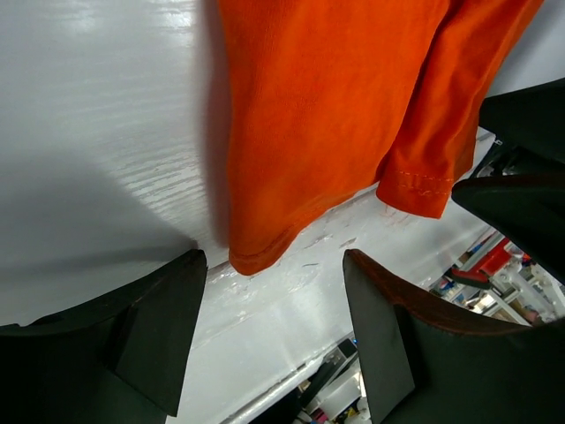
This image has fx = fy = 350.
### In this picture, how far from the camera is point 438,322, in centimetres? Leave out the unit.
6.9

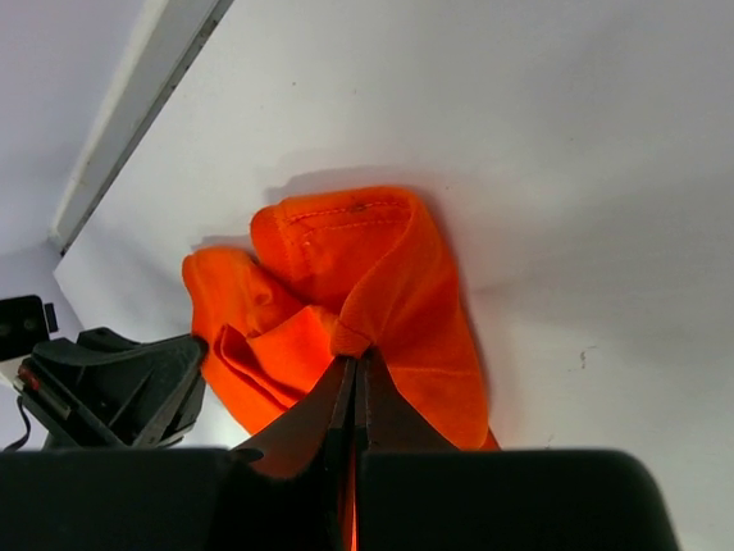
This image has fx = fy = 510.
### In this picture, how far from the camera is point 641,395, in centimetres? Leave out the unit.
13.1

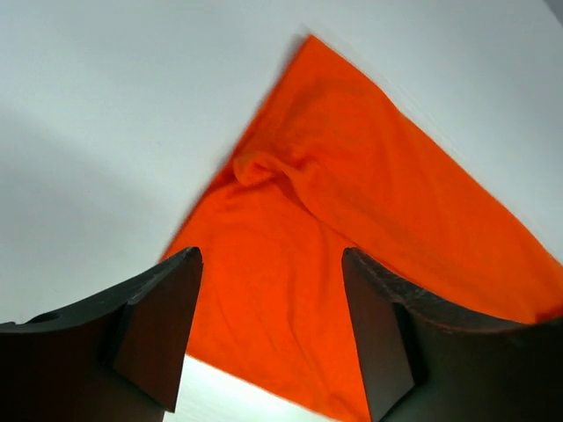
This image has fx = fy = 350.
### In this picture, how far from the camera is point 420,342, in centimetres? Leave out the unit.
6.7

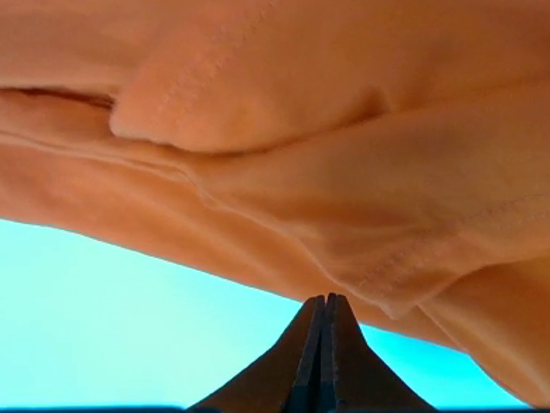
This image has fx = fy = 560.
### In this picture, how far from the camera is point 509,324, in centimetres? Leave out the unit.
15.2

